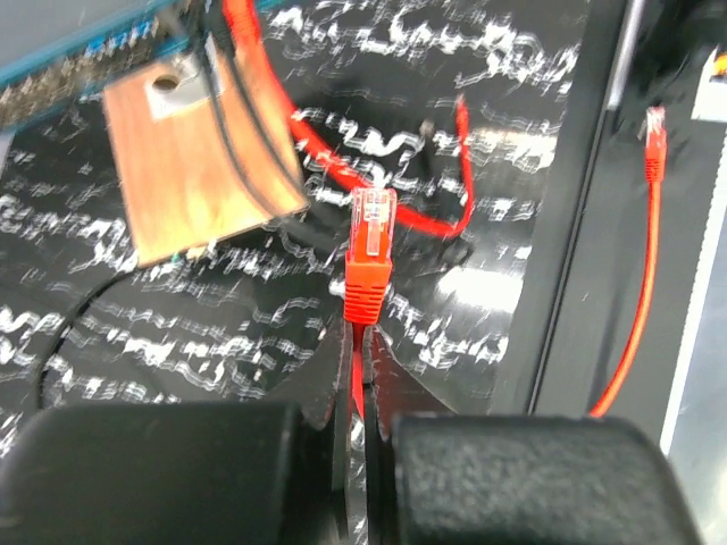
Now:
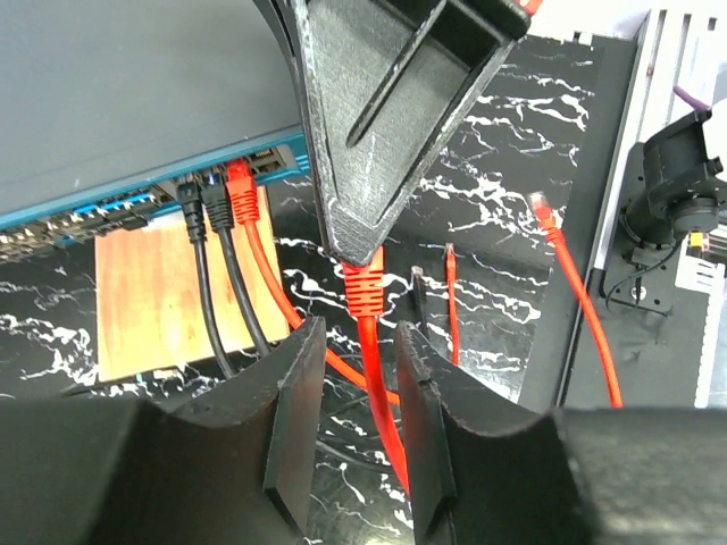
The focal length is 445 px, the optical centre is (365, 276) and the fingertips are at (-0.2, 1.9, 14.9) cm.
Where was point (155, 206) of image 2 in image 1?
[159, 39]
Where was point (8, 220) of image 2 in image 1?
[31, 60]
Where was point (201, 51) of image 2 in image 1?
out of view
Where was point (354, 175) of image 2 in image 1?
out of view
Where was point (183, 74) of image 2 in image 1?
out of view
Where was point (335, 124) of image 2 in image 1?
out of view
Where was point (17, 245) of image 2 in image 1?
[41, 94]
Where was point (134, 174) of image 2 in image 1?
[134, 1]
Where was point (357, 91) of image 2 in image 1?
out of view
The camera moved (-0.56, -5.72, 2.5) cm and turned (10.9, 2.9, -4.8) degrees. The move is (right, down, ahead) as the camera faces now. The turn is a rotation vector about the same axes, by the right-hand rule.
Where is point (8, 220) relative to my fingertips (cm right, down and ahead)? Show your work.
In image 1: (31, 60)
Lens distortion: small
Without the rotation = (31, 60) rotated by (-10.9, -2.9, 4.8) degrees = (37, 125)
Disparity in y = 125 - 220 = -95 px
Pixels from centre = 125 - 276 = -151 px
Depth = (focal length · move down - pixels from centre · move ahead) / disparity = (445 · (-5.72) - (-151) · 2.5) / (-95) = (-2545.4 - (-377.5)) / (-95) = -2167.9 / (-95) = 22.8 cm
Right of the camera ≈ -18.6 cm
Down from the camera ≈ -2.9 cm
From the fingertips = (right, down, depth) - fingertips = (-18.6, -2.9, 22.8) - (-0.2, 1.9, 14.9) = (-18.4, -4.8, 7.9) cm
Between the fingers? no
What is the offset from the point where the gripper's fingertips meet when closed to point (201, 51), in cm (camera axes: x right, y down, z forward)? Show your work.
In image 1: out of view, so can't triangulate
Depth by eye ≈ 23.6 cm
Right of the camera ≈ -8.8 cm
Down from the camera ≈ -12.1 cm
From the fingertips = (right, down, depth) - fingertips = (-8.8, -12.1, 23.6) - (-0.2, 1.9, 14.9) = (-8.6, -14.0, 8.7) cm
Between the fingers? no
